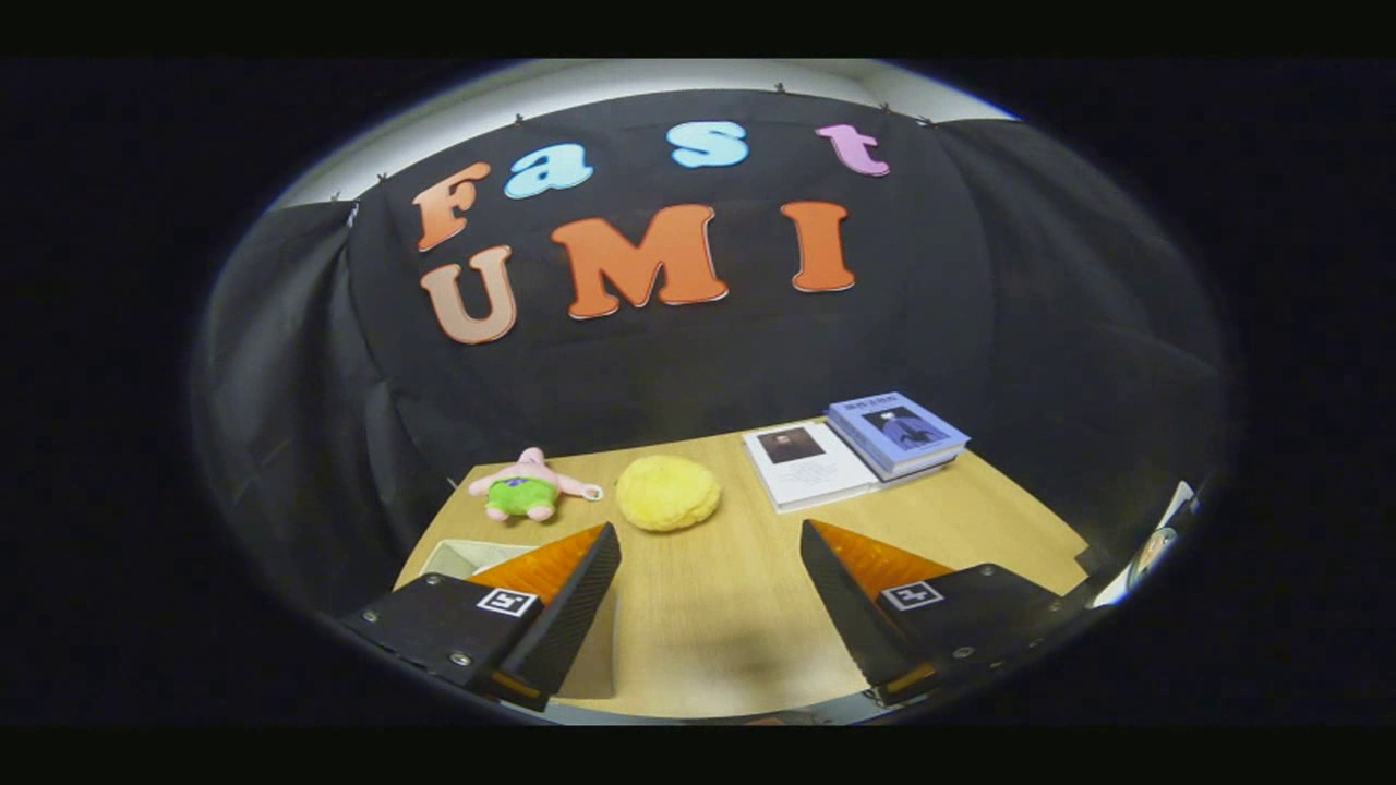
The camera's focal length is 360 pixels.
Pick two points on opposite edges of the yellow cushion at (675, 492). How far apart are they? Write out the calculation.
Real size ≈ 16.0 cm
Edge pixels: (617, 492), (720, 492)
Apparent size = 720 − 617 = 103 px
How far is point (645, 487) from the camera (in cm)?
50.9
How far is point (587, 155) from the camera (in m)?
0.578
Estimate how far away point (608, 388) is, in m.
0.861
